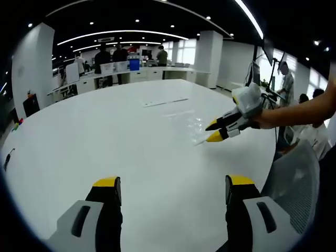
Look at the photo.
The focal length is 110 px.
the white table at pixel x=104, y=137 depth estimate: 32.9 cm.
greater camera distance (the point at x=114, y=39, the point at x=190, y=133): The point at x=114, y=39.
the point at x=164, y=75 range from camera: 358.8 cm.
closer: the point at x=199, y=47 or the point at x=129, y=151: The point at x=129, y=151.
